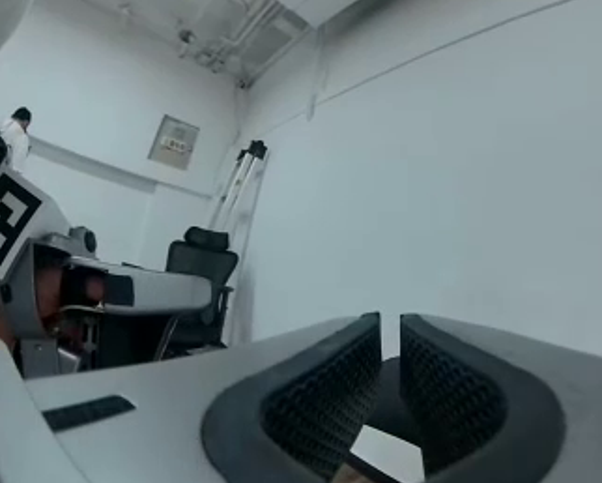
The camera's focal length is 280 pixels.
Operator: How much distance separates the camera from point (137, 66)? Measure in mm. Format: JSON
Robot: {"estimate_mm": 2715}
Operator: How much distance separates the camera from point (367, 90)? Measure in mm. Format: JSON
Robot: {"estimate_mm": 1491}
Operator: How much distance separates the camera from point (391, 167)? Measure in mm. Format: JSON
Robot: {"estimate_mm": 1253}
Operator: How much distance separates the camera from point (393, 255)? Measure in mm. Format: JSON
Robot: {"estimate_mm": 1179}
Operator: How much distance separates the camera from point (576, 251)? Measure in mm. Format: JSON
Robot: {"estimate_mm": 583}
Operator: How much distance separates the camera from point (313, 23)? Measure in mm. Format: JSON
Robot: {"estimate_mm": 1825}
